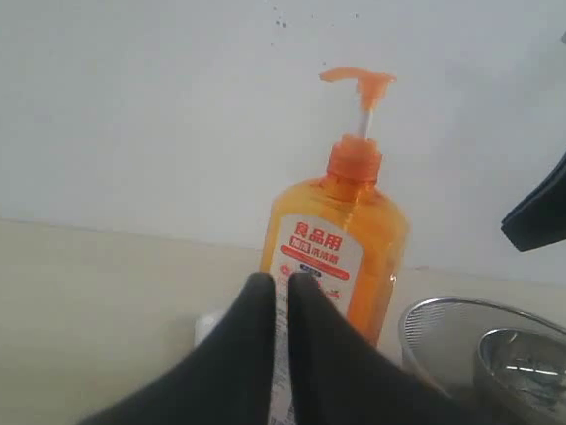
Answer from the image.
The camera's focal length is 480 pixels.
<question>Distance of the surface at <254, 224> relative to the surface at <269, 24>, in cm? Leave out the unit.</question>
<answer>27.0</answer>
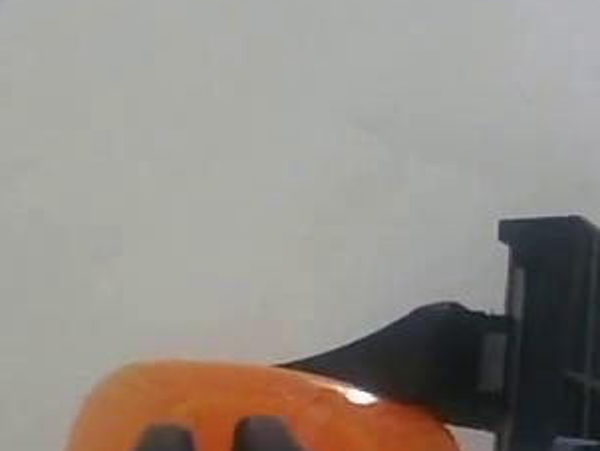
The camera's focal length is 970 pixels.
<question>Distance of the surface at <567, 150> relative to the surface at <78, 167>, in cm? Leave out the unit.</question>
<answer>24.7</answer>
